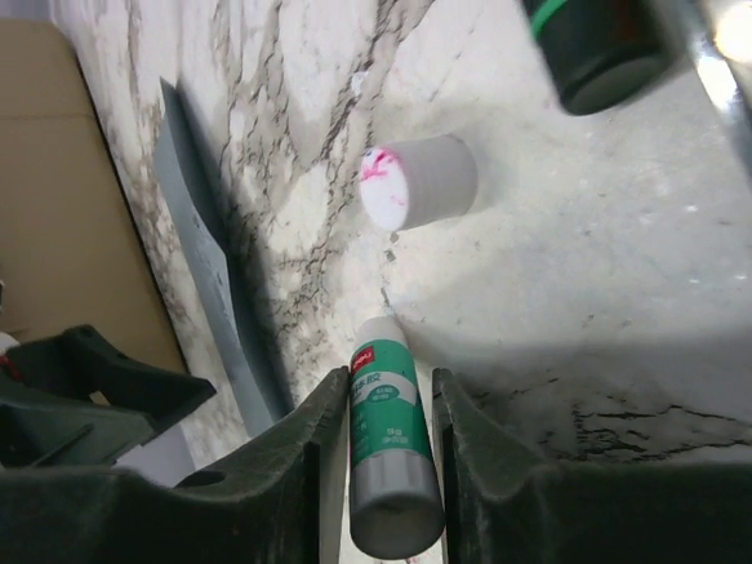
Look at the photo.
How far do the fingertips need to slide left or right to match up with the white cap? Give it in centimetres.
0.7 centimeters to the right, more or less.
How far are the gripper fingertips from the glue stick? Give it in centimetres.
4.1 centimeters from the fingertips.
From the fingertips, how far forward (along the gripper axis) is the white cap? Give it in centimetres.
About 1.1 centimeters along the axis.
